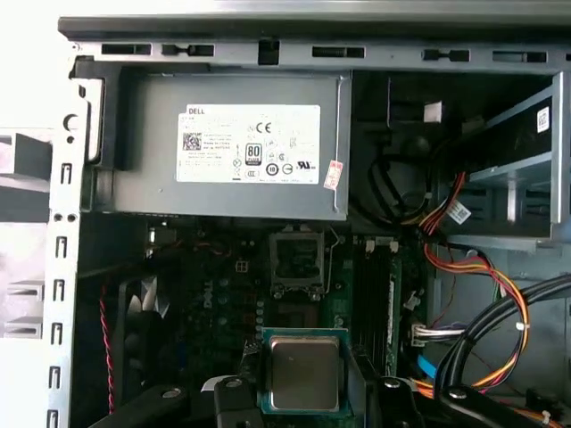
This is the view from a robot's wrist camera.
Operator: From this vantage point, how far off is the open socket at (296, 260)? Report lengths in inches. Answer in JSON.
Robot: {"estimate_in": 13.1}
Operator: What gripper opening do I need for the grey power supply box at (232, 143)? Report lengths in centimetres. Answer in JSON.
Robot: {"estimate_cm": 7.8}
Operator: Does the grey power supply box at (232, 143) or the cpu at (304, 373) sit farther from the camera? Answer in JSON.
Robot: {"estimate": "grey power supply box"}
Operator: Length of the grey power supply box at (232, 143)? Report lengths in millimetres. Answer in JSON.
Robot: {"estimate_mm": 122}
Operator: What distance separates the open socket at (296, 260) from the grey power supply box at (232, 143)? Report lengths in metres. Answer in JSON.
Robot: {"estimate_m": 0.166}
